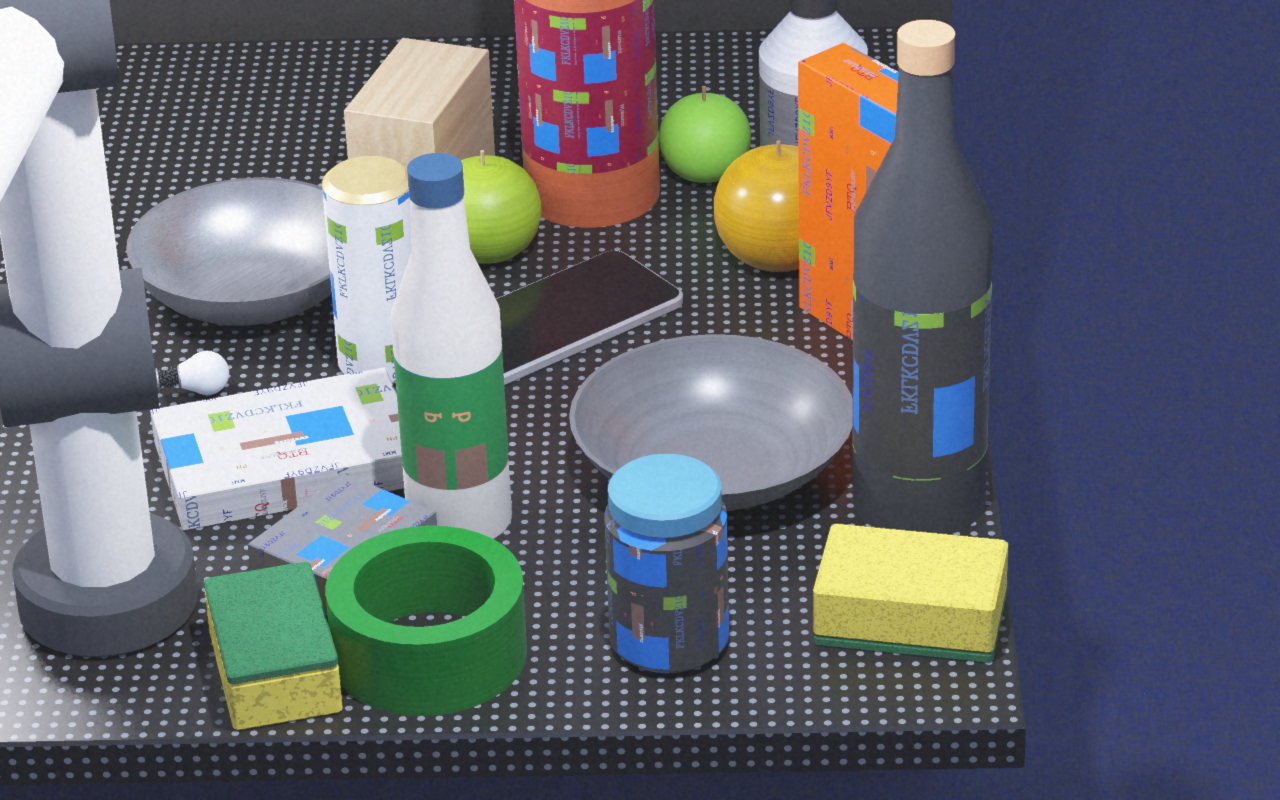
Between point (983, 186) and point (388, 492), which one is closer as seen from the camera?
point (388, 492)

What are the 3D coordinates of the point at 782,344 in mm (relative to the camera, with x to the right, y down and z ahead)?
(84, -33, 2174)

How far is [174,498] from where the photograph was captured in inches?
83.38

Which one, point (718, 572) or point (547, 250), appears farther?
point (547, 250)

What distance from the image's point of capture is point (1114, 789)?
2.932 meters

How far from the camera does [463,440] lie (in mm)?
2042

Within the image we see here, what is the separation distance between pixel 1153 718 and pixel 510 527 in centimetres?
104.9

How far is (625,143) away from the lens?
2.338 m

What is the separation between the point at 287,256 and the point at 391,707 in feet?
1.529

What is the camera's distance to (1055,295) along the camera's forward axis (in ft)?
11.609

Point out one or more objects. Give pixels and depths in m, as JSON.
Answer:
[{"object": "sponge", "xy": [911, 593], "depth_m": 1.972}, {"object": "bulb", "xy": [197, 374], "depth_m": 2.202}]

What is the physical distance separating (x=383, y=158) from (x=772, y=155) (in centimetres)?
25.6

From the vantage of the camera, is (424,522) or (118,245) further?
(118,245)

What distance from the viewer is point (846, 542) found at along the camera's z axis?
6.599ft

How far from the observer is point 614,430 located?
2.148 meters

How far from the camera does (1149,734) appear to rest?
298.8 cm

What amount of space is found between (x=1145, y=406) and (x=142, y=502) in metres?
1.564

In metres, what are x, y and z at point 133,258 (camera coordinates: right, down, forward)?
(-0.312, -0.087, 2.274)
